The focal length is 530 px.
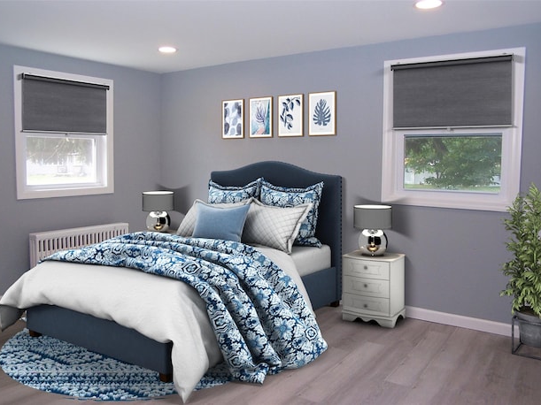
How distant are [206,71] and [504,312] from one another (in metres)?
3.76

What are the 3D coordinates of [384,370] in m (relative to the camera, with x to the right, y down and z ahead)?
(0.72, 1.07, 3.34)

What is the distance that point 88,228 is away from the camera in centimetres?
524

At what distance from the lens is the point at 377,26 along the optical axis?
13.0 feet

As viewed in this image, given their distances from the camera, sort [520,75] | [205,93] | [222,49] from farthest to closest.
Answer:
1. [205,93]
2. [222,49]
3. [520,75]

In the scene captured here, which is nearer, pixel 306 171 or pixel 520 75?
pixel 520 75

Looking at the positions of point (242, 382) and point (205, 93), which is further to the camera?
point (205, 93)

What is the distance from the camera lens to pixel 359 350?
146 inches

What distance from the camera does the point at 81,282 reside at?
135 inches

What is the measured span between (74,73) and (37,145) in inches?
31.5

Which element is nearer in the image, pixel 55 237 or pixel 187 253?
pixel 187 253

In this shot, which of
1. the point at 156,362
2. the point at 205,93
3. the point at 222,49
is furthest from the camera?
the point at 205,93

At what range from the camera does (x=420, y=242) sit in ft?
14.5

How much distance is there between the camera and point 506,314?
13.3ft

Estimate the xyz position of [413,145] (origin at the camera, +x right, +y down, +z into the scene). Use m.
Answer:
(1.22, -0.49, 4.52)

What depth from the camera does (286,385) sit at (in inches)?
122

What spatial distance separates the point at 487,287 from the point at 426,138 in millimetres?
1314

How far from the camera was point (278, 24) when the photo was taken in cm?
391

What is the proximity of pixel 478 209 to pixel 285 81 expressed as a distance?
2.18 meters

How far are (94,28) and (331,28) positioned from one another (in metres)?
1.83

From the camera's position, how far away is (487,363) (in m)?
3.46

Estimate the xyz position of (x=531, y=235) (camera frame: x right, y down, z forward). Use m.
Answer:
(1.77, 0.22, 3.56)

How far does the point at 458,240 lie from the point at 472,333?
29.0 inches
